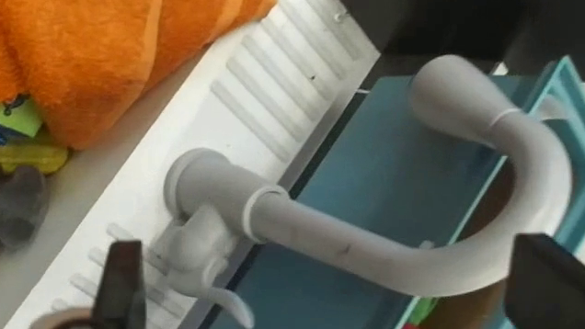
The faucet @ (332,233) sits 312 mm from the camera.
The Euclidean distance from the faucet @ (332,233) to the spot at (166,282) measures 124 mm.
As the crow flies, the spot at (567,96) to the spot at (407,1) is 111 mm.
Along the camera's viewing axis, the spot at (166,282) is 387 mm out.
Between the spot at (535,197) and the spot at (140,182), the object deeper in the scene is the spot at (140,182).
